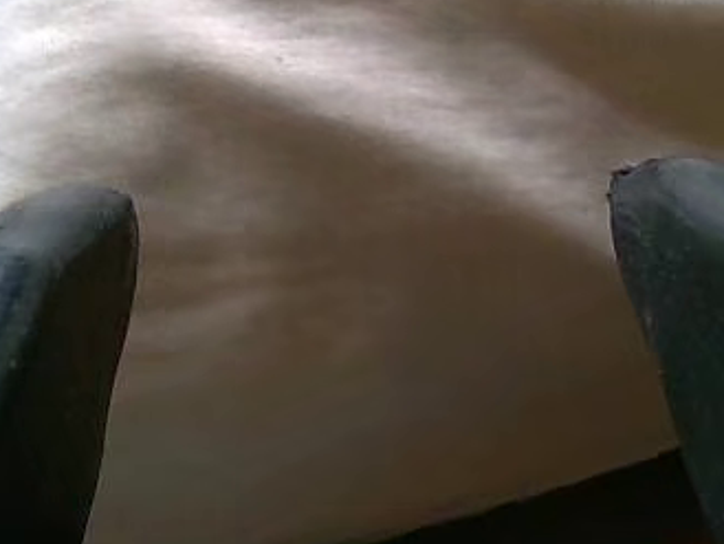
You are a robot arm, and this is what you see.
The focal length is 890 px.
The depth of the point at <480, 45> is 6.2 in.
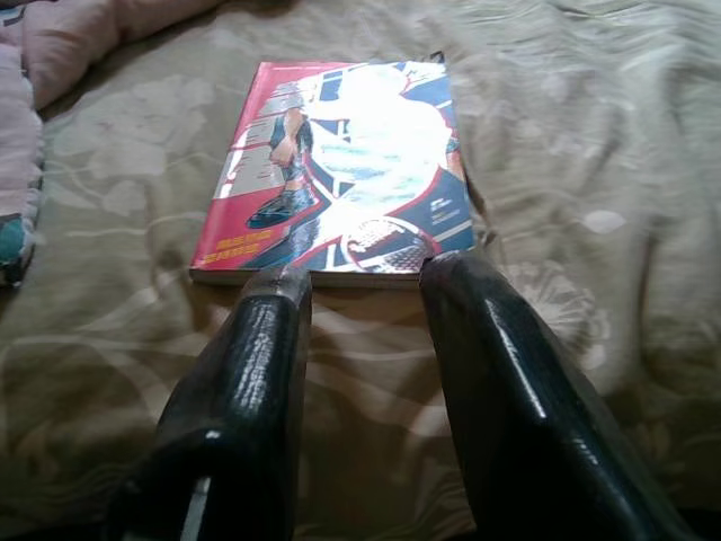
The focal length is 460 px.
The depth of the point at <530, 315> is 2.7 in.
